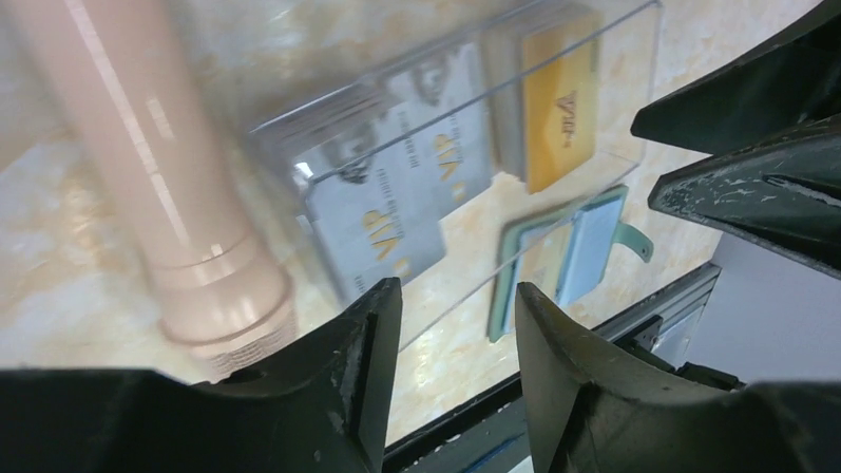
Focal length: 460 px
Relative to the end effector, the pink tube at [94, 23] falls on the left.
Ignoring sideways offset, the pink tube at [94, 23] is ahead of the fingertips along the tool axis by 0.036 metres.
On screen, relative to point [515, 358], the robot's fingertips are higher.
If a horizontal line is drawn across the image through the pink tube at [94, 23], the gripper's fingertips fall below it.
